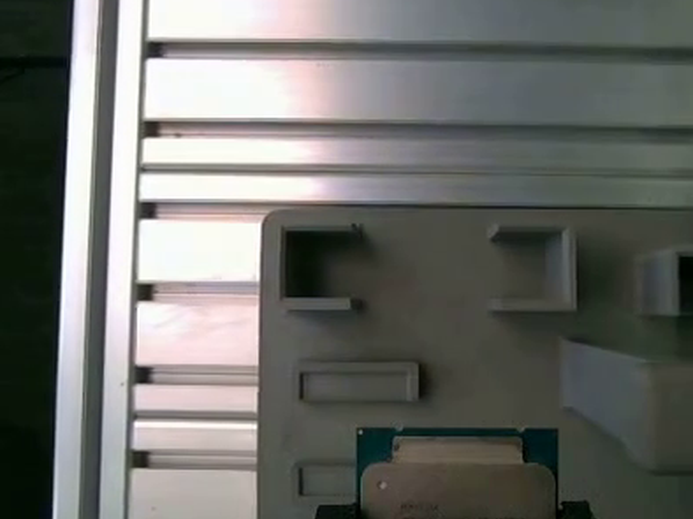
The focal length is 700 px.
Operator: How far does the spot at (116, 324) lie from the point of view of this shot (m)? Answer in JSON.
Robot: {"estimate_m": 0.349}
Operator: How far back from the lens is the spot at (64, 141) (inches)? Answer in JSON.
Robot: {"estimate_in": 50.0}
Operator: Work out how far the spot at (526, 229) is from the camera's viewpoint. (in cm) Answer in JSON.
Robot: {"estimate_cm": 29.0}
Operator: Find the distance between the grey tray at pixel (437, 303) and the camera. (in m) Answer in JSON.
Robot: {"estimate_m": 0.327}
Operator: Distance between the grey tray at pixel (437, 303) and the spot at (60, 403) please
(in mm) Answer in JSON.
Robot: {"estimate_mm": 188}
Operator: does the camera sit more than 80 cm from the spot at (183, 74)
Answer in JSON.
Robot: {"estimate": false}
